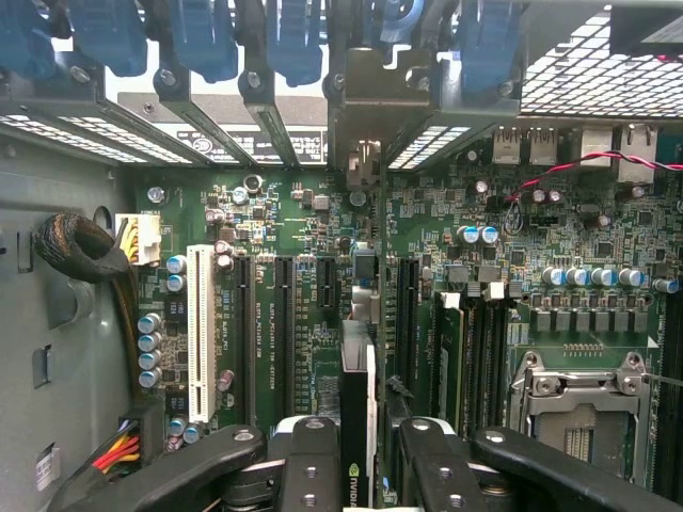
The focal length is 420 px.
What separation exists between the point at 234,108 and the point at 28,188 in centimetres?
8.7

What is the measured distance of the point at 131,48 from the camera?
90mm

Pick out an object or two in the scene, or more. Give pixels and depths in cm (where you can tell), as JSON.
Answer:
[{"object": "motherboard", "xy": [321, 277], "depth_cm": 21.0}, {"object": "gpu", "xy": [356, 405]}]

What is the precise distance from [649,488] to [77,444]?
0.287m

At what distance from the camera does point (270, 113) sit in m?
0.111

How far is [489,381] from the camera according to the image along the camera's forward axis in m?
0.219

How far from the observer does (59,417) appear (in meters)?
0.163

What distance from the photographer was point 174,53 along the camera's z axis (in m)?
0.095

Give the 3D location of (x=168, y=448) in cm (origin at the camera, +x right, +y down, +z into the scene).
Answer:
(-8.5, 9.3, 20.6)

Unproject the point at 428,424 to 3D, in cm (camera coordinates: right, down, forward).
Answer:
(2.3, 4.3, 11.1)

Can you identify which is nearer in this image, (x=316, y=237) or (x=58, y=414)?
(x=58, y=414)

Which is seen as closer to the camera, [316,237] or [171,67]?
[171,67]

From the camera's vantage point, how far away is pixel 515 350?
0.219m

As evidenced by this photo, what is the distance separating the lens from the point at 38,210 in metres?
0.149

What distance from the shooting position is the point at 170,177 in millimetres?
207

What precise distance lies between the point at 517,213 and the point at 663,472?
0.536 ft

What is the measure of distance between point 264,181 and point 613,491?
0.587 feet

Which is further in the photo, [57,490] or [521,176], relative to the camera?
[521,176]
